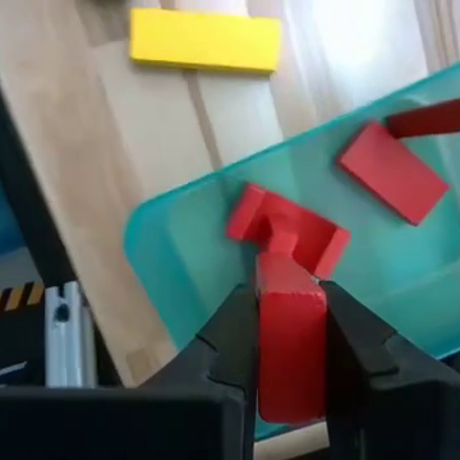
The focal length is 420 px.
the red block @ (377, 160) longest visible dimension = 6.0 centimeters
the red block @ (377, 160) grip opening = 3.1 centimeters
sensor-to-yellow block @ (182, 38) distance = 21.0 centimeters
